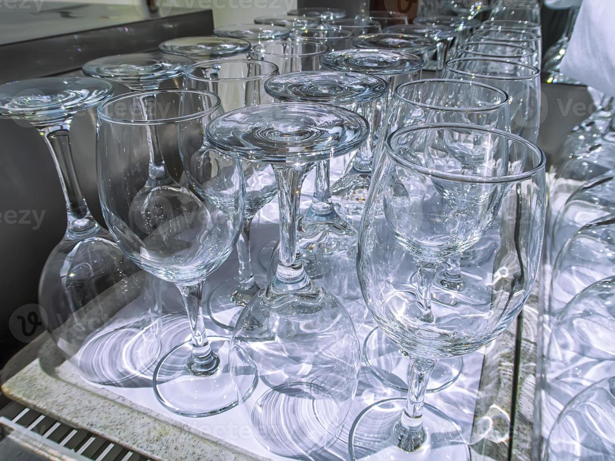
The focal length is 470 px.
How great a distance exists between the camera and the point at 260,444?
321mm

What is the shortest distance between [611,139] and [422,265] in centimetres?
51

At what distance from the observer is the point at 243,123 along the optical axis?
281 millimetres

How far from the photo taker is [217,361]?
0.40 m

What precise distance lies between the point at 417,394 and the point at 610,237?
0.98 ft

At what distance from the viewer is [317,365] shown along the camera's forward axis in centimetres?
34

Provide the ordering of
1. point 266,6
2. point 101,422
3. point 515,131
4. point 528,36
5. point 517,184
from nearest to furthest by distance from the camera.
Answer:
point 517,184 → point 101,422 → point 515,131 → point 528,36 → point 266,6

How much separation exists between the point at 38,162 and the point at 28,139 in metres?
0.03

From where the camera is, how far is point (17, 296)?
51 centimetres

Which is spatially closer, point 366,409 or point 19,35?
point 366,409

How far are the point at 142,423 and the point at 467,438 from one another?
232 millimetres

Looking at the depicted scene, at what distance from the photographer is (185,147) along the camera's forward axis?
1.05 ft

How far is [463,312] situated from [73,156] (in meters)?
0.47

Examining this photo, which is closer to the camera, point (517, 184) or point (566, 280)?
point (517, 184)

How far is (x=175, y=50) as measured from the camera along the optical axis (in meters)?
0.54

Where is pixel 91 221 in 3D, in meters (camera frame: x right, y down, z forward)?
(-0.19, -0.01, 0.41)

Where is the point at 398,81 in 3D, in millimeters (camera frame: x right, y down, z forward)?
(100, -164, 517)

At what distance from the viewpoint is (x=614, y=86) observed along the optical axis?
13.3 inches

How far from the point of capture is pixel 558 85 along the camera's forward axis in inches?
30.2

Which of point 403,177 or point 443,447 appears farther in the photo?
point 443,447

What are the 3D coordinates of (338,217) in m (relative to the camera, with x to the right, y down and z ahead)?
(0.03, -0.01, 0.46)

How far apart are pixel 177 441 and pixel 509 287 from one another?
242 millimetres

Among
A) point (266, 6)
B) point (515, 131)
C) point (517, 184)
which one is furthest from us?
point (266, 6)
